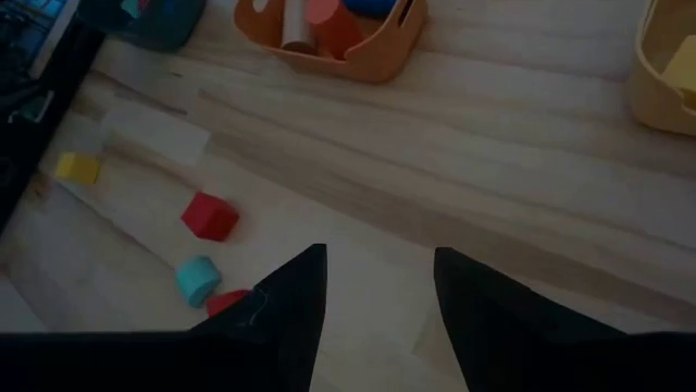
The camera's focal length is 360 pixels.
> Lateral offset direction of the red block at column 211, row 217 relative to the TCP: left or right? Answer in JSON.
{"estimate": "left"}
